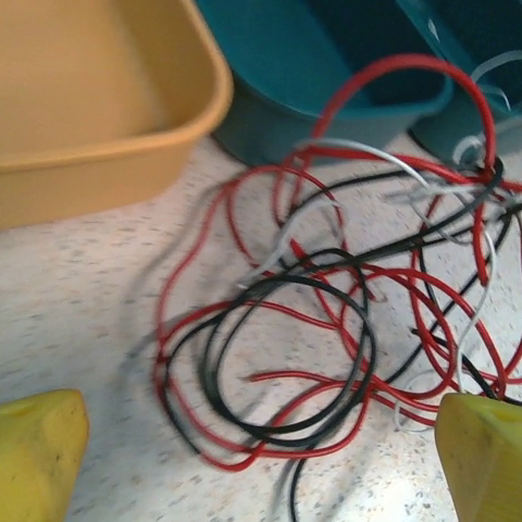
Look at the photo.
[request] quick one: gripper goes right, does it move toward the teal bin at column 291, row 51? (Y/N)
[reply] Y
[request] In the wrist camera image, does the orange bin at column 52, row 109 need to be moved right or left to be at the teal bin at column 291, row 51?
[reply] Right
